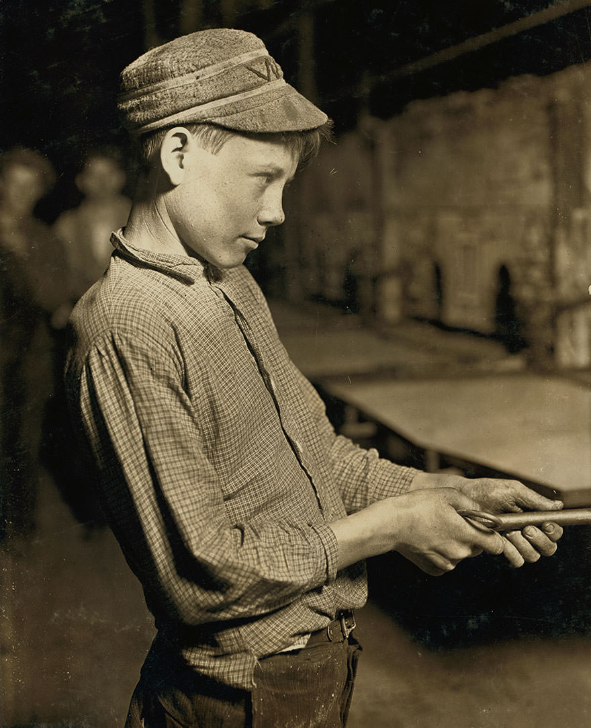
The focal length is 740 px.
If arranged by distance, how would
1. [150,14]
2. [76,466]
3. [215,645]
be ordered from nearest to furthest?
1. [215,645]
2. [150,14]
3. [76,466]

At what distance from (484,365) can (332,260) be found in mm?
519

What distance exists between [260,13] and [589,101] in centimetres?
77

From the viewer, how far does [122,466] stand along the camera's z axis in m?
0.88

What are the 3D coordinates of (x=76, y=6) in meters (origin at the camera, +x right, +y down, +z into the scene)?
(-0.45, -0.73, 1.51)

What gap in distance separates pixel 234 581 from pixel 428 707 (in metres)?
1.27

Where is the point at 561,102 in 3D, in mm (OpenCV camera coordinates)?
(620, -610, 1726)

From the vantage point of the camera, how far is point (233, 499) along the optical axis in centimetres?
97

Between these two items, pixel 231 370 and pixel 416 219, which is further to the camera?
pixel 416 219

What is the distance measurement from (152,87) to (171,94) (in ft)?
0.10

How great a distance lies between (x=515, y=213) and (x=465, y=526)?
109 cm

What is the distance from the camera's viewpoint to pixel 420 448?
2.06 meters

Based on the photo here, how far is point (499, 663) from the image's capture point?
6.34ft

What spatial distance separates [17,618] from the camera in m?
1.78

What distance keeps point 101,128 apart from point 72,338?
86 cm

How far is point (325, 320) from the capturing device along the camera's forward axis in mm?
1960

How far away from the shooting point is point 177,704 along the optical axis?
1032mm

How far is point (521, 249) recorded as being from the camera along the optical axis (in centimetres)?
190

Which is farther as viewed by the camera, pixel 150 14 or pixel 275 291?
pixel 275 291

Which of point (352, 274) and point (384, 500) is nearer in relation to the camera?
point (384, 500)

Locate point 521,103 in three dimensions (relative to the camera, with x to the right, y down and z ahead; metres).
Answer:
(0.55, -0.64, 1.80)

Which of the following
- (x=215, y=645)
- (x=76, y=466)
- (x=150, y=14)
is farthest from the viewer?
(x=76, y=466)

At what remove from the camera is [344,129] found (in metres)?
1.83
